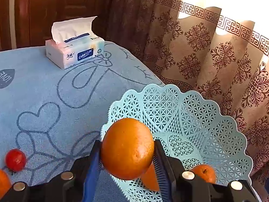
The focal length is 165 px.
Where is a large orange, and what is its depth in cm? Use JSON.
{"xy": [127, 149], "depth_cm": 9.8}
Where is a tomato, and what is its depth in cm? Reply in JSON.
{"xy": [16, 160], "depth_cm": 15.6}
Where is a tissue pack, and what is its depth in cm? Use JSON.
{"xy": [74, 50], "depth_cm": 34.3}
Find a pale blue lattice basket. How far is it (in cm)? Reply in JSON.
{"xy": [196, 117], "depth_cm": 26.6}
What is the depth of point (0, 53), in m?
0.351
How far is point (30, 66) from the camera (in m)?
0.334
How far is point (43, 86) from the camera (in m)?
0.289
